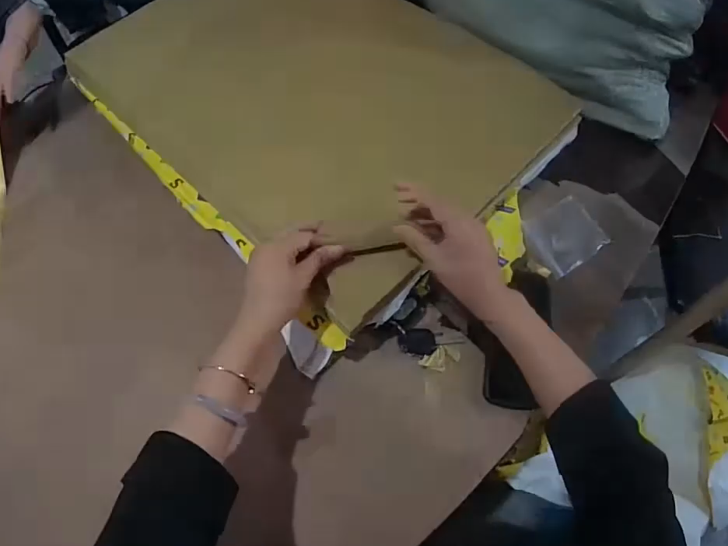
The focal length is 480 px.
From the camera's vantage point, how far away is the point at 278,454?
1.519 ft

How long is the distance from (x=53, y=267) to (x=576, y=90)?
0.848 metres

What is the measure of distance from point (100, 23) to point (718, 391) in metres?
1.572

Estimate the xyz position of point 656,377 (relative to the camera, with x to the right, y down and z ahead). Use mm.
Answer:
(676, 214, 921)

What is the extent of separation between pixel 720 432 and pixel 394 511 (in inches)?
35.80

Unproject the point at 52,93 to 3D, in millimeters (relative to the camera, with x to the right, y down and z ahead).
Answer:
(-566, -358, 711)

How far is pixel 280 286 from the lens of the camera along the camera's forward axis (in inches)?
16.91

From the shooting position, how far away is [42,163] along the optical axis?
2.072ft

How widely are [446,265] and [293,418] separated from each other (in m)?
0.225

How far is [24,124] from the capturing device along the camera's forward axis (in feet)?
2.121

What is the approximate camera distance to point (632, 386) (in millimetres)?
943

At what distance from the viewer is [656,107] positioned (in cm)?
68.9

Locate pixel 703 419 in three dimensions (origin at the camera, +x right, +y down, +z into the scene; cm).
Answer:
(78.8, 29.7, 84.5)

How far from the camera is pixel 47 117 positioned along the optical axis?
2.174 ft

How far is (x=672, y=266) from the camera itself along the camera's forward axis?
2.436 feet

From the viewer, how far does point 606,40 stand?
2.082 feet
